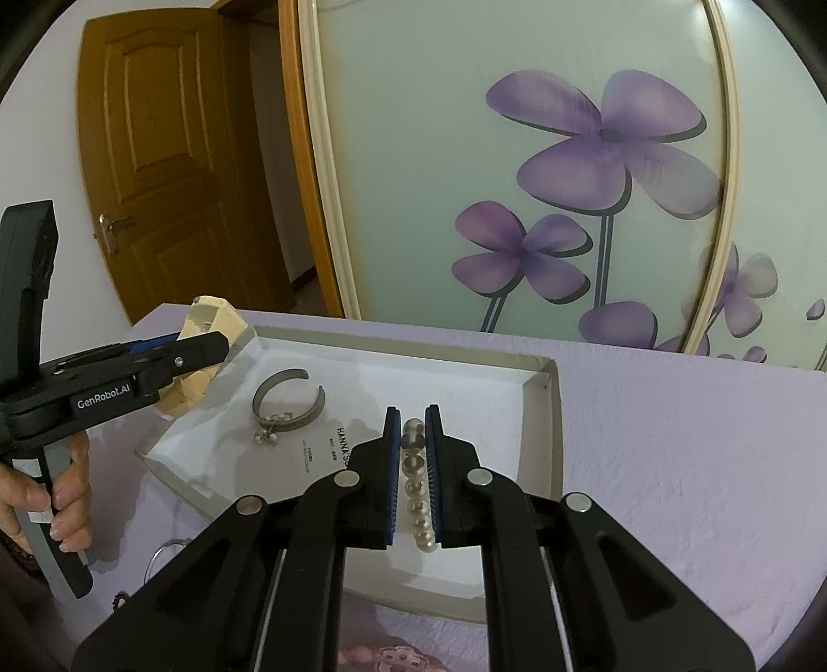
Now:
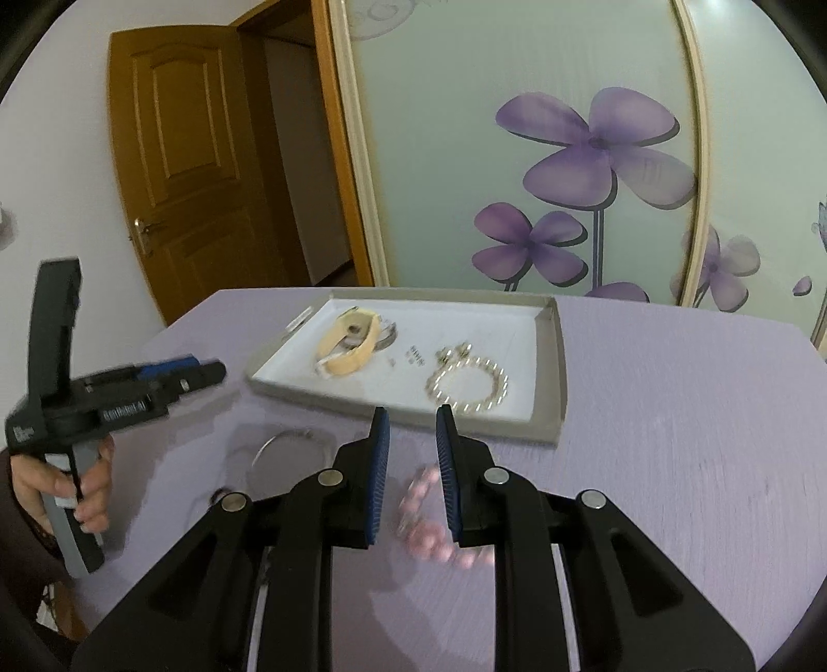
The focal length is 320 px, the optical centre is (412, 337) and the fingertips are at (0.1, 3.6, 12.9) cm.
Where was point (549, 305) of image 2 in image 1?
[546, 369]
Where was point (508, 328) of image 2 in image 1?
[488, 396]
